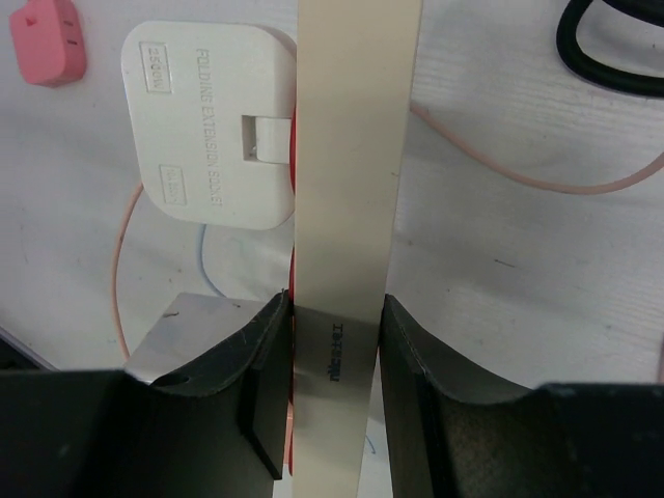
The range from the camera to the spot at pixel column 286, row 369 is 0.126 metres.
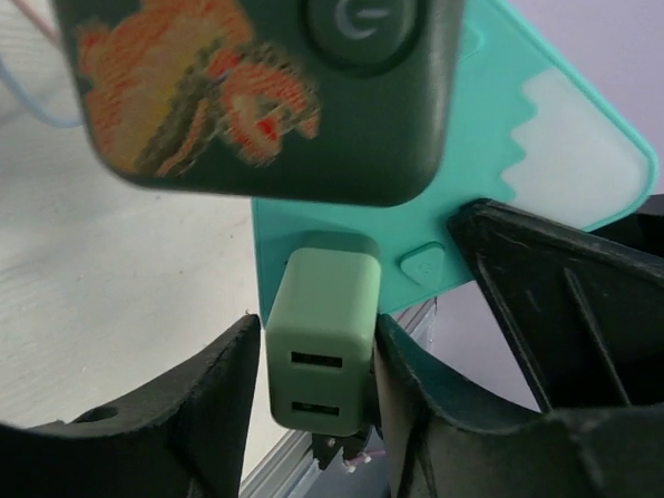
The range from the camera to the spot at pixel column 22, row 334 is 0.192 metres.
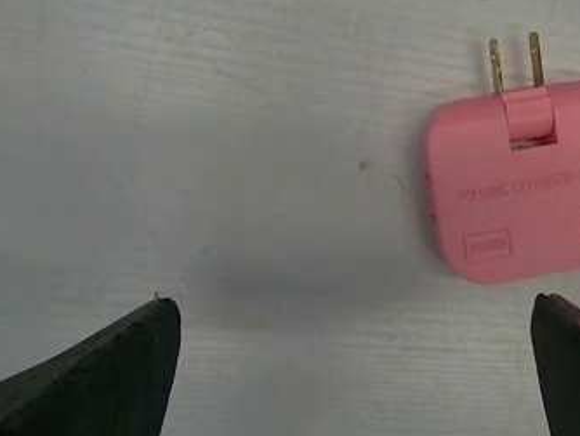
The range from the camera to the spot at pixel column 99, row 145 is 0.212 metres.
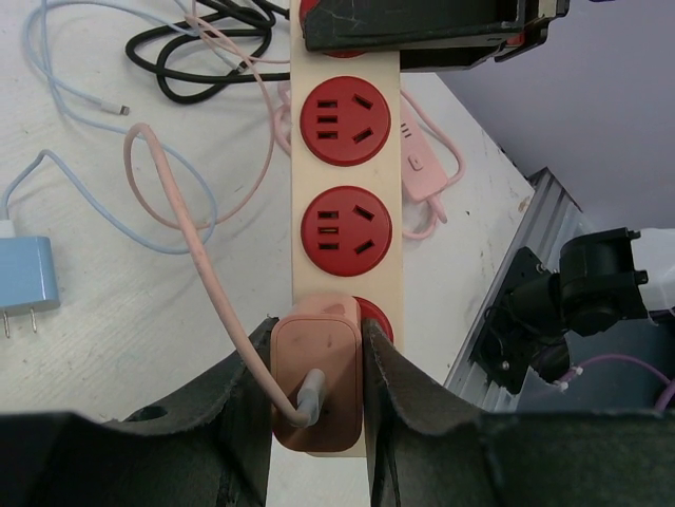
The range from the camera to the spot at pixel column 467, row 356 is 0.439 metres.
